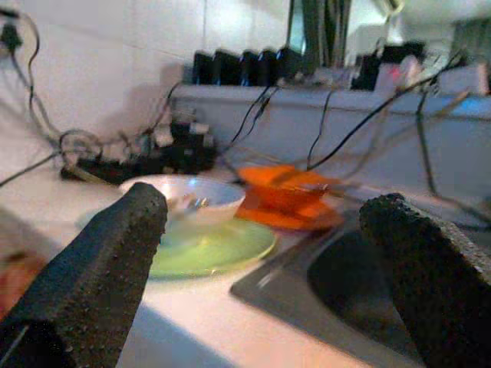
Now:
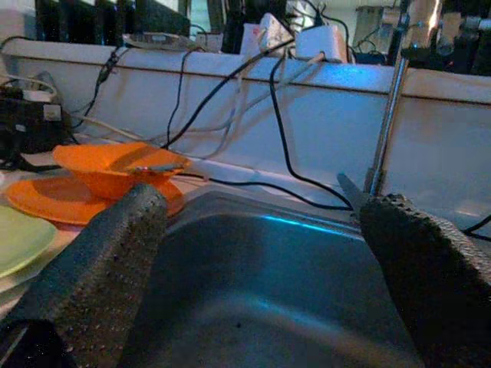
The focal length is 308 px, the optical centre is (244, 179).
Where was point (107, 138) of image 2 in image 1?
[250, 161]
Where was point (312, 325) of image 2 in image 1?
hidden
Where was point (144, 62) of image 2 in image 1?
[290, 99]
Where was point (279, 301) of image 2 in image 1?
hidden
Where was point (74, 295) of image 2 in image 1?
on the gripper
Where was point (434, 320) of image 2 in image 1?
on the gripper
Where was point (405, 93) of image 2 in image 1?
out of view
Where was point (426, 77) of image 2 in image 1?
out of view
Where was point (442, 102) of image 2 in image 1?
out of view
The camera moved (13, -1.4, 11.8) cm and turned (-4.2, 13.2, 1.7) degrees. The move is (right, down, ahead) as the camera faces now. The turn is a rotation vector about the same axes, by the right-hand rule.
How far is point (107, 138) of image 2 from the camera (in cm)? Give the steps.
Same point in image 1: (250, 161)
Lens distortion: small
Without the rotation = (250, 161) rotated by (4.2, -13.2, -1.7) degrees = (177, 138)
Disparity in x = 177 - 107 = 70 px
Pixels from centre = 177 - 244 = -67 px
Depth = (focal length * move right - pixels from centre * move ahead) / disparity = (308 * 13 - (-67) * 11.8) / 70 = (4004 - (-790.6)) / 70 = 4794.6 / 70 = 68.5 cm
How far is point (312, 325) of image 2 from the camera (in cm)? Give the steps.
Same point in image 1: hidden, so can't triangulate
Depth: about 45.6 cm
